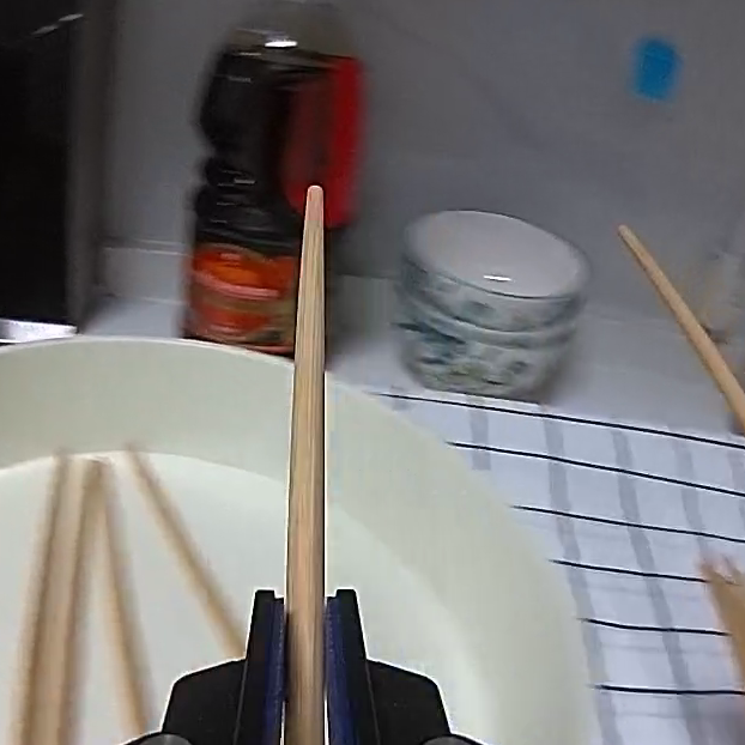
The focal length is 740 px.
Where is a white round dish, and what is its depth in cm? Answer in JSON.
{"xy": [498, 272], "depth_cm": 42.3}
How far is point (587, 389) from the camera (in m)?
0.518
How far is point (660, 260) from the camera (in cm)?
50.8
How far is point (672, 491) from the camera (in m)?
0.411
